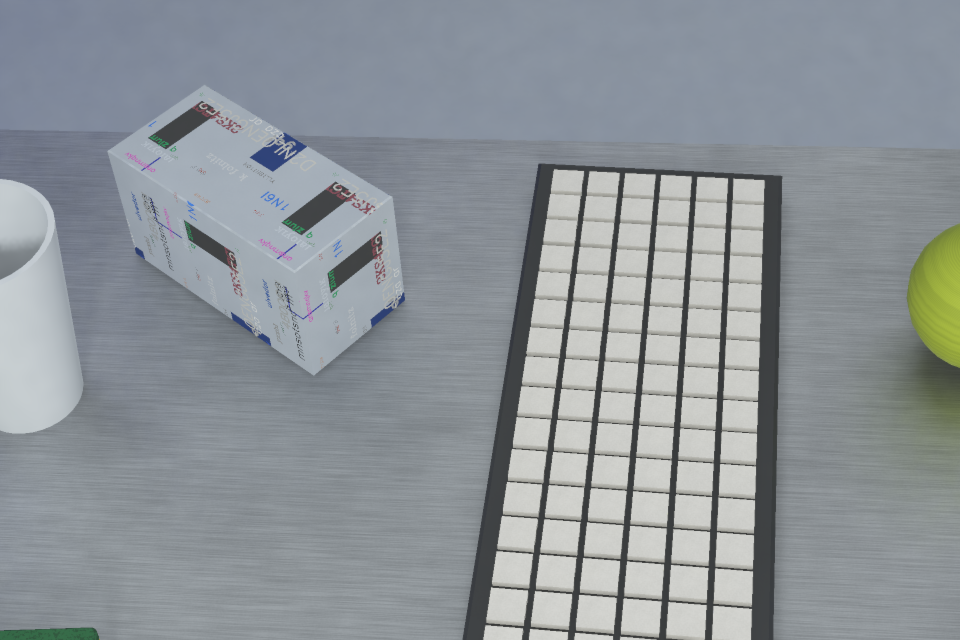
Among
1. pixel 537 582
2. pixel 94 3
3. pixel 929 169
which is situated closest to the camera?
pixel 537 582

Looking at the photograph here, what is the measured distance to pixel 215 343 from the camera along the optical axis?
0.869 m

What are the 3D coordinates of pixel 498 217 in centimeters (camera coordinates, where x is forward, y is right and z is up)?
(92.0, 1.0, 5.5)

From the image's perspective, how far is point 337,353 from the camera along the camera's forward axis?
0.857m

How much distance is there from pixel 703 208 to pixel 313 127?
138.6 centimetres

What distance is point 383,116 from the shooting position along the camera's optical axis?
2.232 metres

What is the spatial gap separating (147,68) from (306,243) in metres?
1.589

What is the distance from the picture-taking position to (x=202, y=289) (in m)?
0.882

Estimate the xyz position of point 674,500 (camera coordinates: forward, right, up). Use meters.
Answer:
(0.771, 0.087, -0.081)

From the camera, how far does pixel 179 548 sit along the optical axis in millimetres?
784

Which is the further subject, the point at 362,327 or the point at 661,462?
the point at 362,327

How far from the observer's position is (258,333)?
2.840 feet

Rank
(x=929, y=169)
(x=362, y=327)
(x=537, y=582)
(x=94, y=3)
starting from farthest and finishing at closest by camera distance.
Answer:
(x=94, y=3) > (x=929, y=169) > (x=362, y=327) > (x=537, y=582)

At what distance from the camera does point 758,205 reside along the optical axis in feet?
2.926

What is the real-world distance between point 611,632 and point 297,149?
0.290m

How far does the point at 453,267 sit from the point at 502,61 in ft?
4.710

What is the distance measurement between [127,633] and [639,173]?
14.20 inches

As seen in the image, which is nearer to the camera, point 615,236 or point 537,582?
point 537,582

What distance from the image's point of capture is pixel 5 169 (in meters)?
0.967

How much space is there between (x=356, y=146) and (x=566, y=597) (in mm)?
332

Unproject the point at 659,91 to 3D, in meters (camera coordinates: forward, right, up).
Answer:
(2.238, 0.233, 0.297)

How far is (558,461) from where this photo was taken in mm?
785
